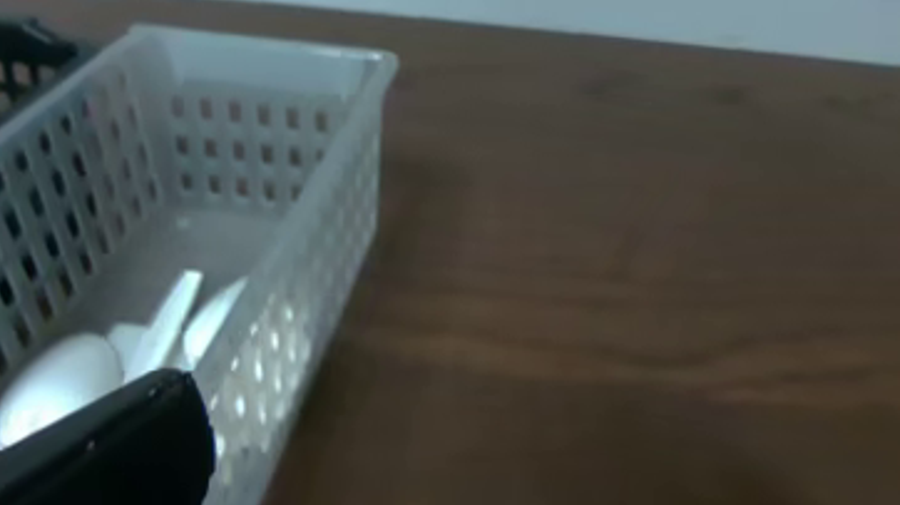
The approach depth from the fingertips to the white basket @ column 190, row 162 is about 26.6 centimetres.
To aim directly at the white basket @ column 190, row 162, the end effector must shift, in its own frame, down.
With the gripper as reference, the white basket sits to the left.
